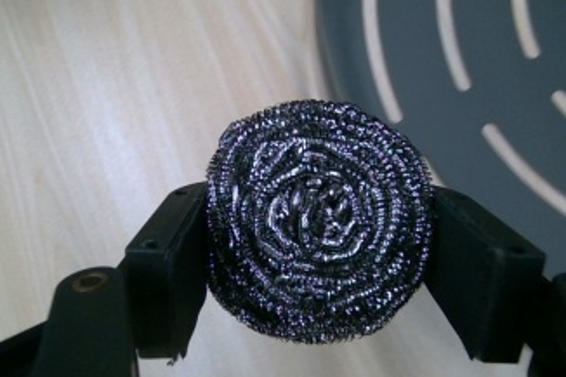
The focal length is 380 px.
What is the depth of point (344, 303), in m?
0.072
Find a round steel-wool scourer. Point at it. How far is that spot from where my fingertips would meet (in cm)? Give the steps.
Where the fingertips would meet: at (307, 202), depth ≈ 11.2 cm
Round steel-wool scourer: at (320, 211), depth ≈ 7.2 cm
Ahead = object depth - fingertip depth = 7.2 - 11.2 = -4.0 cm
Right of the fingertips ≈ -0.1 cm
Down from the fingertips ≈ -0.1 cm
Straight-line distance = √(ahead² + right² + down²) = √((-4.0)² + (-0.1)² + (-0.1)²) = 4.0 cm
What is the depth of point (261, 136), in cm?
7.6
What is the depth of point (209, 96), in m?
0.210
